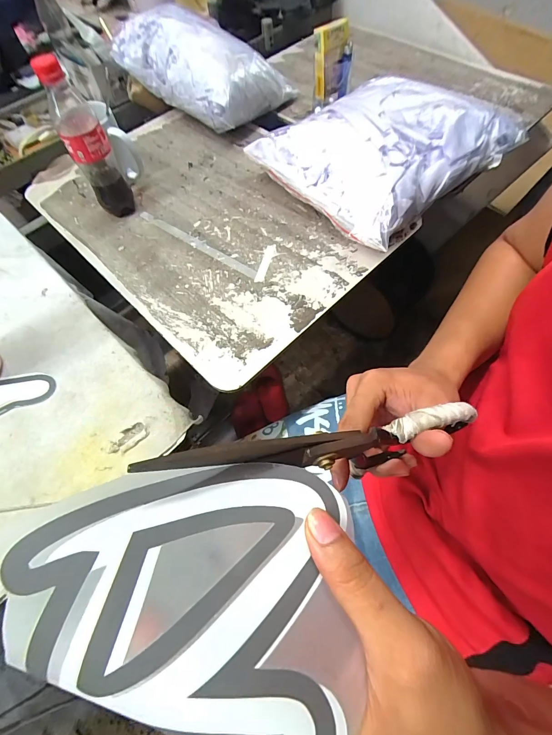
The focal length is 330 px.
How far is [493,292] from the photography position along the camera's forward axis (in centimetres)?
34.7

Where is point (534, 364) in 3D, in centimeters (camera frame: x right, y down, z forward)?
(20.3, -0.2, 26.3)

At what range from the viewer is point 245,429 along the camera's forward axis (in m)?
1.116

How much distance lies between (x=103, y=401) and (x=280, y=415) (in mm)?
811

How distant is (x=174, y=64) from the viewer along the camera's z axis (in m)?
0.576

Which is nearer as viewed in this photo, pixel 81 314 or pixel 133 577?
pixel 133 577

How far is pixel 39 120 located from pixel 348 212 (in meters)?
0.619

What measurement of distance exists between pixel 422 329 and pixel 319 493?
1212mm

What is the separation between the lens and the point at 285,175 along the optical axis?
502 mm

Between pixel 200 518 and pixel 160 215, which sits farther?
pixel 160 215

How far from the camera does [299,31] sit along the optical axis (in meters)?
0.839

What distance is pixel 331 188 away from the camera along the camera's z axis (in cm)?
47.4

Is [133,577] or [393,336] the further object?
[393,336]

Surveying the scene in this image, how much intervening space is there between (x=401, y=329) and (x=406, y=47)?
0.776 meters

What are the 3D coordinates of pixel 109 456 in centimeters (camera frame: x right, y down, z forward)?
(-18.1, 9.7, 36.4)

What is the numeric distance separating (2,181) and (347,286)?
644mm

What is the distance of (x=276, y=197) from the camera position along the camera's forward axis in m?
0.542

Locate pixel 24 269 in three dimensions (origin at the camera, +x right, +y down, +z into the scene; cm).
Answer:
(-36.9, -14.4, 49.1)

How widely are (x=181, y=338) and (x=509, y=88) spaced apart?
0.798m

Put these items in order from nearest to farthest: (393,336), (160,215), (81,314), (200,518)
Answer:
(200,518) → (81,314) → (160,215) → (393,336)

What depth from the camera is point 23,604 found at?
10.6 cm

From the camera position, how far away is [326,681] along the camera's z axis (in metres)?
0.125

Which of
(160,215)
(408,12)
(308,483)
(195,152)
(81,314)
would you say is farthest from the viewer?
(408,12)
